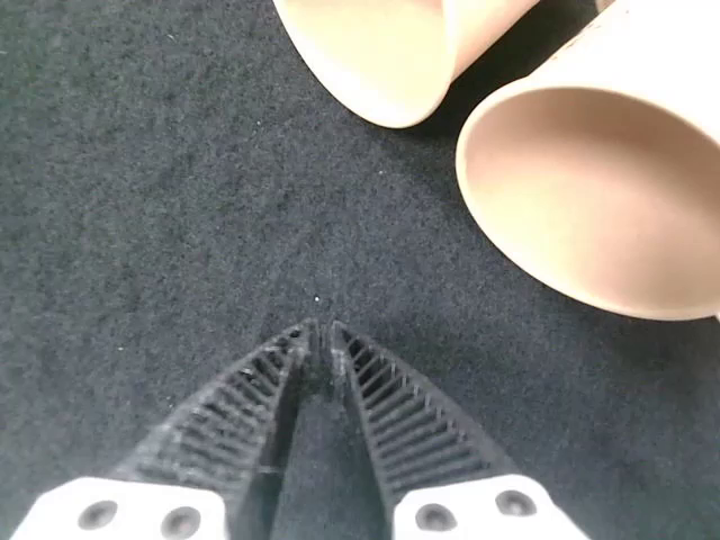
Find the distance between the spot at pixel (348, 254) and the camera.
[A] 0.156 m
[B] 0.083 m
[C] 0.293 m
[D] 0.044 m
A
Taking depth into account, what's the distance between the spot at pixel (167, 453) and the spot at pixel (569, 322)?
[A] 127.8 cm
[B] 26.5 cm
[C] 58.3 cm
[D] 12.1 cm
D
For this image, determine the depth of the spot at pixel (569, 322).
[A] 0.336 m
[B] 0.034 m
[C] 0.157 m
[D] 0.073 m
C
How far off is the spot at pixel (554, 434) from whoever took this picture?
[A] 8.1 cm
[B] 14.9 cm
B
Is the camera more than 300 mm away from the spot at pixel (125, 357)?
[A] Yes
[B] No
B
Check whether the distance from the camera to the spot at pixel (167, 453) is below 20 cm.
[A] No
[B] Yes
B
